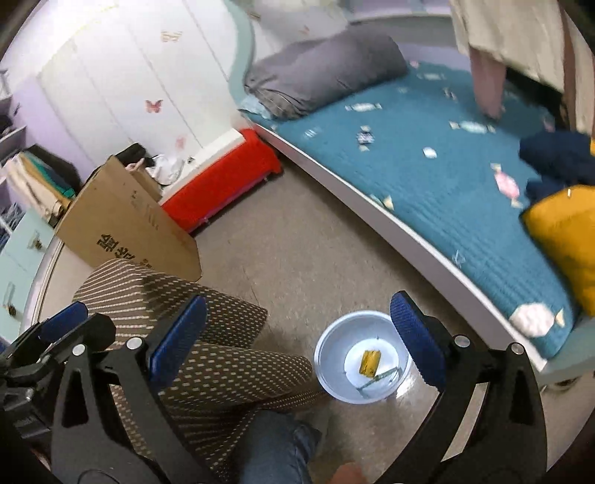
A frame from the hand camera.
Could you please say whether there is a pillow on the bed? Yes, there is a grey pillow on the bed.
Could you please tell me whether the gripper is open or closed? The gripper is open.
What depth does the camera see the spot seen at <368, 363> at? Round it. The spot seen at <368, 363> lies at roughly 0.64 meters from the camera.
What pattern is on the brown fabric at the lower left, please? Rows of small, light dots
Estimate the distance between the camera and the surface at <149, 85>. Round it. Looking through the camera, the surface at <149, 85> is about 1.04 meters away.
Would the surface at <237, 256> be farther from the viewpoint than the surface at <389, 410>? Yes or no? yes
Report the depth value at the bed seen at <446, 208>. Round it. The bed seen at <446, 208> has a depth from the camera of 0.44 meters.
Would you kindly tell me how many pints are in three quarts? Six pints
